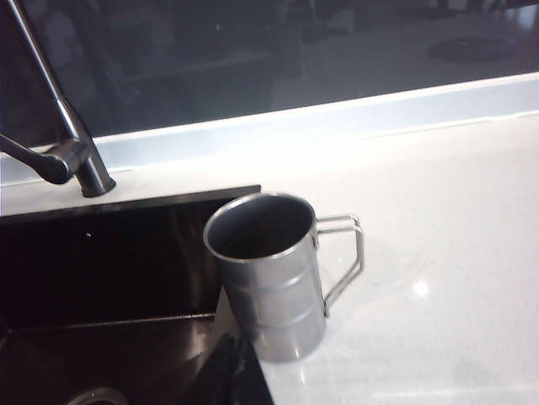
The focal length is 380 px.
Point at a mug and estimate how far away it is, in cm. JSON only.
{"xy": [269, 274], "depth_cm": 23.1}
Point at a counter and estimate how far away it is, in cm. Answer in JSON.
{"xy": [439, 253], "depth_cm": 34.9}
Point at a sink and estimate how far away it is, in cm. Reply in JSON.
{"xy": [101, 253], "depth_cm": 53.1}
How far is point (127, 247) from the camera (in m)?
0.53
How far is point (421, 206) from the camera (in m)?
0.41
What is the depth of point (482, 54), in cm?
52.0
